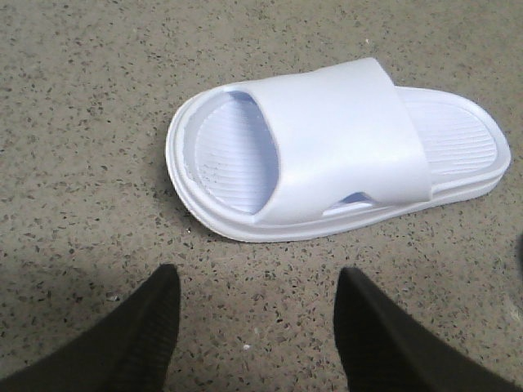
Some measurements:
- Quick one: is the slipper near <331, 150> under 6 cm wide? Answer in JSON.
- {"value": false}
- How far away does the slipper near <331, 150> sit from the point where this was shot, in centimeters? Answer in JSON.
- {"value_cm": 20}
